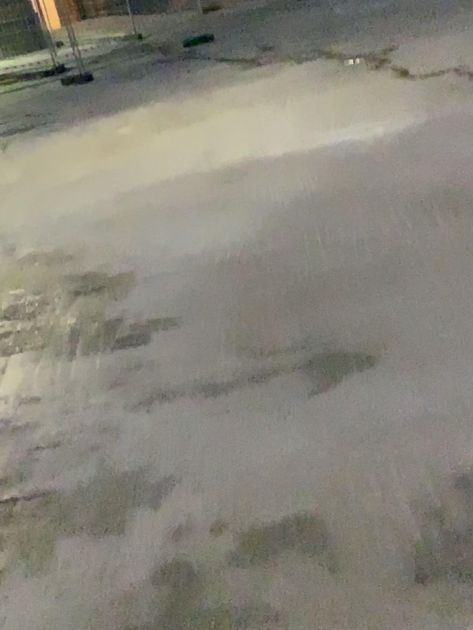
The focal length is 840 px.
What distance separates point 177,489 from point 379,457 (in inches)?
26.6

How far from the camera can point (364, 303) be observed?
3875mm

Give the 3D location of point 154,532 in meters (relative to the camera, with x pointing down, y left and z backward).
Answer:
(0.67, 0.25, -2.64)

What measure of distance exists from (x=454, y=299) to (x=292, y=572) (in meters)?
1.76

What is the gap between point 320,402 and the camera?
315 centimetres

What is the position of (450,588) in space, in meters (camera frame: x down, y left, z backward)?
(0.70, -0.55, -2.14)

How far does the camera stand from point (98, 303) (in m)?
4.68

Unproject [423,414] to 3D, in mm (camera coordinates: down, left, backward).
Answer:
(344, -648, -2905)

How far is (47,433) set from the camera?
3.41m

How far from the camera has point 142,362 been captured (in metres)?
3.84

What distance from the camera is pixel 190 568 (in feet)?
8.04

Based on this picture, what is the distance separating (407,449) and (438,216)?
2321 millimetres

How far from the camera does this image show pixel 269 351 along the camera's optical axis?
365 centimetres

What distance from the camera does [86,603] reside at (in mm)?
2410

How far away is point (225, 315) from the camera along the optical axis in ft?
13.5
